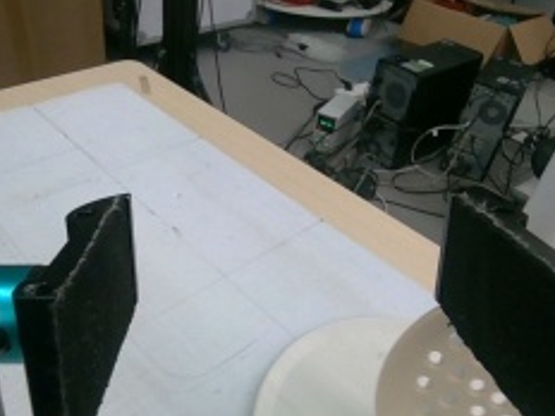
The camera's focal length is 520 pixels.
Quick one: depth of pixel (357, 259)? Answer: Its depth is about 19.3 inches.
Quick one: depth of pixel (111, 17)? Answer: Its depth is about 86.6 inches.
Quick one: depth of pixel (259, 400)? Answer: Its depth is about 13.7 inches.
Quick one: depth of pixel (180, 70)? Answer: Its depth is about 61.1 inches.
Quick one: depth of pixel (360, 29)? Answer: Its depth is about 118.0 inches.
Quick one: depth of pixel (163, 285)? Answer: Its depth is about 17.2 inches.
